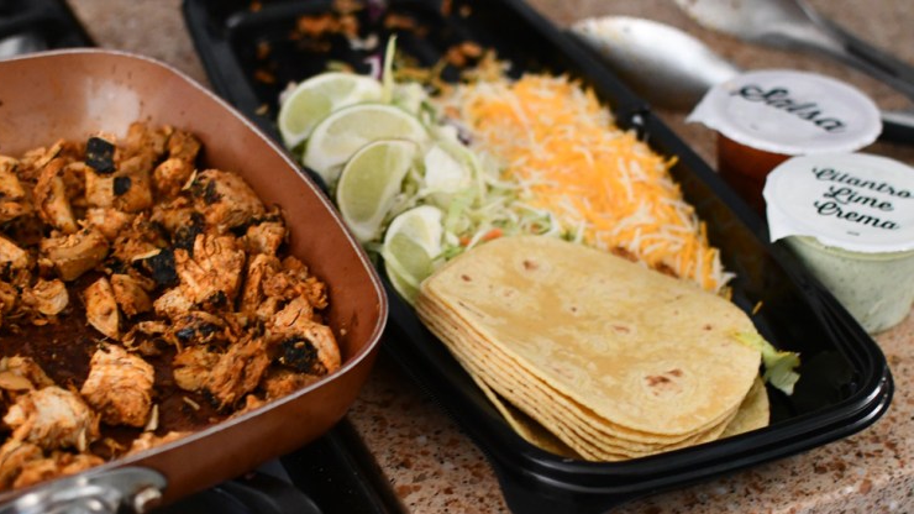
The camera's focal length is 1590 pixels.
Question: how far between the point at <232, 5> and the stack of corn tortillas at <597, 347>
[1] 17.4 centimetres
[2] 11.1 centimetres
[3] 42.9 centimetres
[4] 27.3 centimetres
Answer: 4

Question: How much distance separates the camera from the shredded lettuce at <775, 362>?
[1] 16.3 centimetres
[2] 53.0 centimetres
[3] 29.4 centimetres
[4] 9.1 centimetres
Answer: 2

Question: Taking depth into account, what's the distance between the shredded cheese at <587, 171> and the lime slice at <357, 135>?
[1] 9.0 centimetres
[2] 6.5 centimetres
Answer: 1

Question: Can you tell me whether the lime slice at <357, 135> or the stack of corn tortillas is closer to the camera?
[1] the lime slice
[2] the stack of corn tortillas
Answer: 2

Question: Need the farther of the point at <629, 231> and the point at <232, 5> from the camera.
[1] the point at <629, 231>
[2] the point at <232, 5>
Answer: 2

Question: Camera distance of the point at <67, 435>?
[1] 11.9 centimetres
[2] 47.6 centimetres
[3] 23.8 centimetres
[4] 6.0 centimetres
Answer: 2

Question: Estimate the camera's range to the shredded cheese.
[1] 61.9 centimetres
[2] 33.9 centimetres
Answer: 1

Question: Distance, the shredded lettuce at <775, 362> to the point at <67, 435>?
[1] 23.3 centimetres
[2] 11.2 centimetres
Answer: 1

